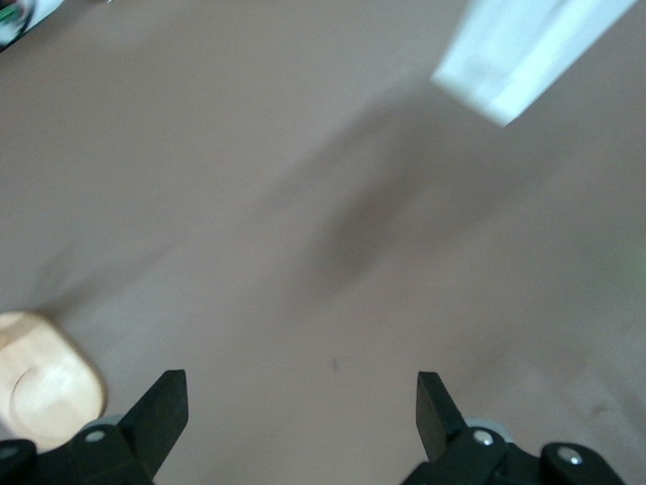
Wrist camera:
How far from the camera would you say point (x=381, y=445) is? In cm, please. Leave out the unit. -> 62.3
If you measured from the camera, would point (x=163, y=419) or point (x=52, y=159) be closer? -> point (x=163, y=419)
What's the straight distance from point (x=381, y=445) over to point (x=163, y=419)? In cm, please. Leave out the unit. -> 57.7
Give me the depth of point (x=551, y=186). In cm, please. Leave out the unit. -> 64.4
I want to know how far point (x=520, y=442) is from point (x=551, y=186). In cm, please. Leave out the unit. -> 42.6
